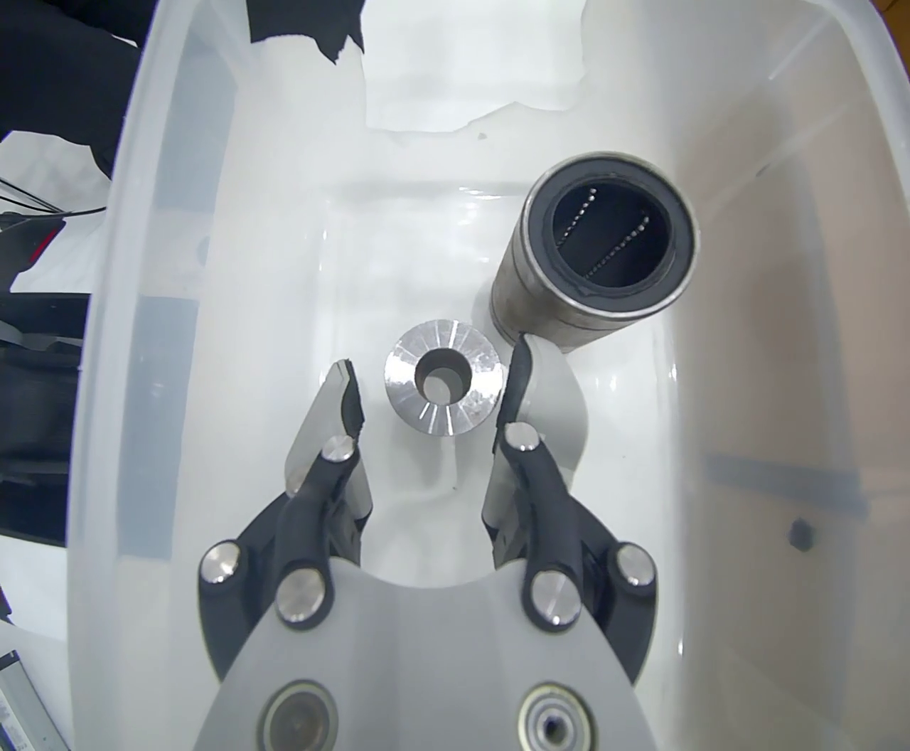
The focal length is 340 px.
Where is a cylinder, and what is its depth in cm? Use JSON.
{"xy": [601, 249], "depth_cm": 11.2}
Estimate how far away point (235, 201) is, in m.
0.112
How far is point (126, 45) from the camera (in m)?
0.338
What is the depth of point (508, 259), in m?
0.112
